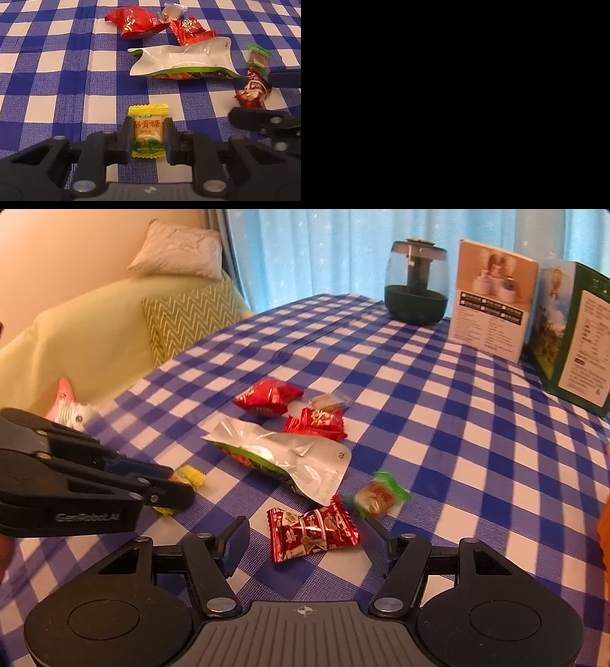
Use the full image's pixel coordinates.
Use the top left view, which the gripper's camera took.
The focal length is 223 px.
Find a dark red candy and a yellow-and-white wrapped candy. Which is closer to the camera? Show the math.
Dark red candy: at (252, 90), depth ≈ 18.9 cm
Yellow-and-white wrapped candy: at (148, 132), depth ≈ 13.4 cm
Depths: 13.4 < 18.9
Closer to the camera: yellow-and-white wrapped candy
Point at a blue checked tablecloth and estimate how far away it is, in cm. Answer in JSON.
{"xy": [37, 28], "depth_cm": 24.1}
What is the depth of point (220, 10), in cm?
29.3
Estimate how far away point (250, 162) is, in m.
0.07
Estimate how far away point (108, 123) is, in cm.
17.4
